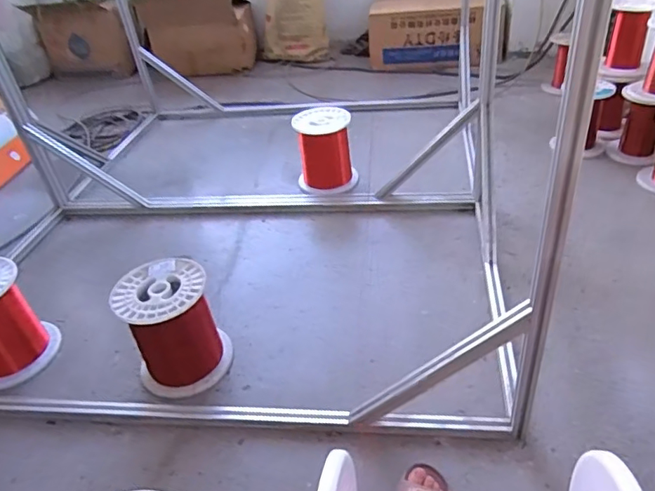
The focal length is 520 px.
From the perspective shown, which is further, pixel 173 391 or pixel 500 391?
pixel 173 391

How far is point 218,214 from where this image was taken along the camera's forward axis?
1.770 metres

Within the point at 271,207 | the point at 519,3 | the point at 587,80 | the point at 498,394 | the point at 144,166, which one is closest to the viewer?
the point at 587,80

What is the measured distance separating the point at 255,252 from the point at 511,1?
1789mm

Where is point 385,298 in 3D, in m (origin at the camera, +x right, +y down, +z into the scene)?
(0.153, 0.139, 1.367)

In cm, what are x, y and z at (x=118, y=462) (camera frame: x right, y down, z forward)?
(-41.3, 43.0, 104.9)

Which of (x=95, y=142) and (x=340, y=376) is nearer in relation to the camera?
(x=340, y=376)

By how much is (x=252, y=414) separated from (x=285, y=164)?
1090 millimetres

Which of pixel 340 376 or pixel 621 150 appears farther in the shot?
pixel 621 150

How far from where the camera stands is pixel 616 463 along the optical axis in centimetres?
39.6

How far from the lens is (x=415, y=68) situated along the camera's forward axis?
2.550 meters

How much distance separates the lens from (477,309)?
1257mm

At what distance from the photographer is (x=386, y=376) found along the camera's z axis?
115.4 cm

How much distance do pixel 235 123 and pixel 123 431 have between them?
4.872 ft

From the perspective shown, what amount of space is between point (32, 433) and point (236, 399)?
43.2 cm

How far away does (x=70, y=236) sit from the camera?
1.747 m

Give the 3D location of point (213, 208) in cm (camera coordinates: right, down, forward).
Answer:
(-38.4, -12.4, 177.3)

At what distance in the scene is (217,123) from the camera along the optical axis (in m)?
2.331

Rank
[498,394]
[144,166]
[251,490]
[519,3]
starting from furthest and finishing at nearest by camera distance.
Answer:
[519,3] > [144,166] > [498,394] > [251,490]

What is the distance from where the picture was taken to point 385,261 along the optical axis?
4.859ft

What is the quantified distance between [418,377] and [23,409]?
88.3 cm

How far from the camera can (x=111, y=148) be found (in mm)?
2169

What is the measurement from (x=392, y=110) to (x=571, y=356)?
1328 mm
